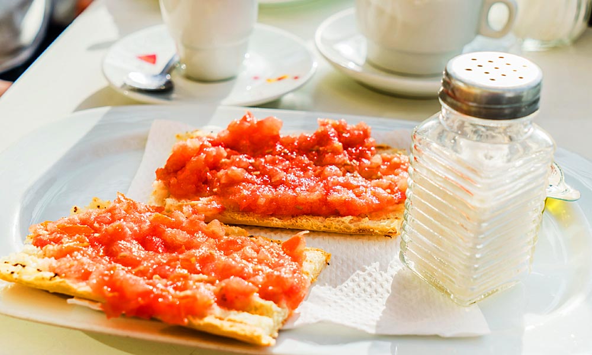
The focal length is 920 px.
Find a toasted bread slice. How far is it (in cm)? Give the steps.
Position in the image: (283, 222)
Opposite edges: (151, 195), (402, 222)
Apparent span = √((402 - 151)² + (222 - 195)²) = 252 px
Actual span ≈ 11.5 cm
Depth = focal length · actual span / apparent span = 920 · 11.5 / 252 = 42.0 cm
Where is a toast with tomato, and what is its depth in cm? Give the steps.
Position in the image: (288, 178)
Opposite edges: (156, 171), (405, 185)
Apparent span = √((405 - 156)² + (185 - 171)²) = 249 px
Actual span ≈ 11.7 cm
Depth = focal length · actual span / apparent span = 920 · 11.7 / 249 = 43.2 cm
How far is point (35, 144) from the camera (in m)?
0.45
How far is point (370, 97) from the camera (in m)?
0.55
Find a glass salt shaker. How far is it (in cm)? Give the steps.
Position in the image: (478, 178)
Opposite edges: (456, 302), (499, 54)
Apparent span = √((499 - 456)² + (302 - 54)²) = 252 px
Actual span ≈ 9.8 cm
Depth = focal length · actual span / apparent span = 920 · 9.8 / 252 = 35.8 cm
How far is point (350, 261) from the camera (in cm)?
39.8
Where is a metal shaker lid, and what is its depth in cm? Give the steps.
Position in the image: (491, 86)
Opposite edges: (443, 82), (540, 88)
Apparent span = √((540 - 443)² + (88 - 82)²) = 97 px
Actual span ≈ 3.6 cm
Depth = focal length · actual span / apparent span = 920 · 3.6 / 97 = 34.1 cm
